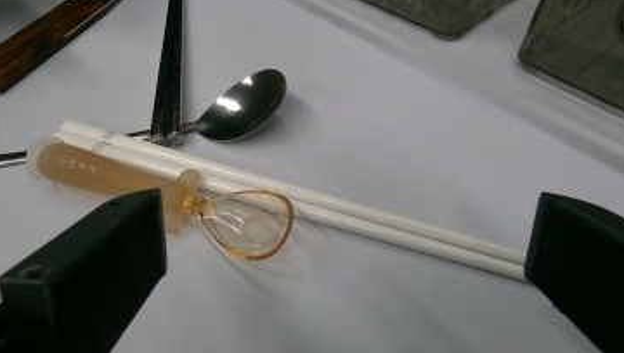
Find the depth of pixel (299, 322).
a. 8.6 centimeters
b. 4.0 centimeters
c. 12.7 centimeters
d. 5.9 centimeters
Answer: c
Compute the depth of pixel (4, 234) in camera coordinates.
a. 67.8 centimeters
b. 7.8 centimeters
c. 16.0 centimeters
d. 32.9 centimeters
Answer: c
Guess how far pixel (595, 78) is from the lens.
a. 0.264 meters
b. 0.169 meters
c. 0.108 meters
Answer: b
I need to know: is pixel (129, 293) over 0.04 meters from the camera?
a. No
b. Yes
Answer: b
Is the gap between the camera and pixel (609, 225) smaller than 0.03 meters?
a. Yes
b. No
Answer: b
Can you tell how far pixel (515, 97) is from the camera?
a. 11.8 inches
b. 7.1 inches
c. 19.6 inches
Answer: b
